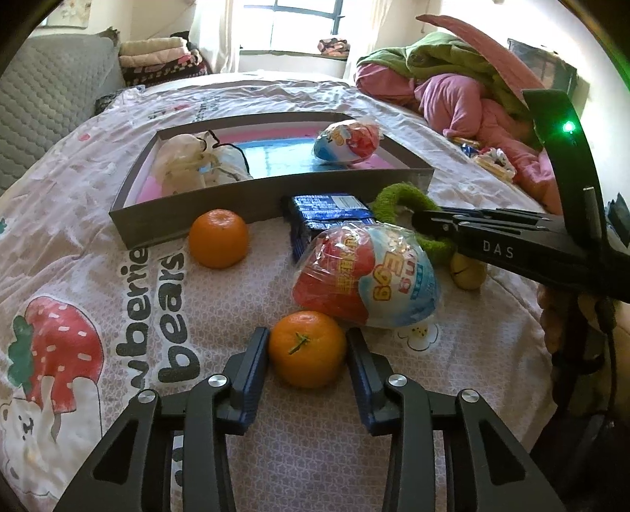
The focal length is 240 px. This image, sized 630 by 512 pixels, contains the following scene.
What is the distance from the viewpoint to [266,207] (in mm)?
185

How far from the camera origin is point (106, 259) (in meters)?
0.140

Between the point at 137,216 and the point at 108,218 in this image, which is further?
the point at 108,218

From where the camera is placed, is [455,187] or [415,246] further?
[455,187]

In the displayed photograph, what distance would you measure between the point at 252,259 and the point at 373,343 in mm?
91

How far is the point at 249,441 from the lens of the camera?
0.082 meters

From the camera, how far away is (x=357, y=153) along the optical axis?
23.6 centimetres

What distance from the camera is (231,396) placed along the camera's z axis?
0.068 meters

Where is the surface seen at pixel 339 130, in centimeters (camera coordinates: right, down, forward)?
(2.5, -13.0, 23.0)

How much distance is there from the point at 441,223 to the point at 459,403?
0.444 feet

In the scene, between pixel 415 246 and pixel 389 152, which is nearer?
pixel 415 246

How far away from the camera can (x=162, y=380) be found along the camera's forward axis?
0.300 ft

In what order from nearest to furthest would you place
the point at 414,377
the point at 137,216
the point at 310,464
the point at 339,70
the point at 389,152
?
the point at 310,464
the point at 414,377
the point at 137,216
the point at 389,152
the point at 339,70

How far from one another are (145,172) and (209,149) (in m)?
0.107

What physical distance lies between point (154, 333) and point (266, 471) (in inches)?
3.52

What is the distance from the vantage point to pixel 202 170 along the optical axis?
0.178 meters

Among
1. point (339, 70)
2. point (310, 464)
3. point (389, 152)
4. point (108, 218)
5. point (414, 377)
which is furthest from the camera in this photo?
point (339, 70)

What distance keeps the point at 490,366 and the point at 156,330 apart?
199mm

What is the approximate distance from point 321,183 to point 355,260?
0.103 m

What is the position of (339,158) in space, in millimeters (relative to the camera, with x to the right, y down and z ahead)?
(26, -103, 243)

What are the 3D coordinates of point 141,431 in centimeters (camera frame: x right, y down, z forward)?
(-5.0, 4.9, 4.3)

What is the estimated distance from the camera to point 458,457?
0.045 meters

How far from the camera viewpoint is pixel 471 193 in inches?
11.56
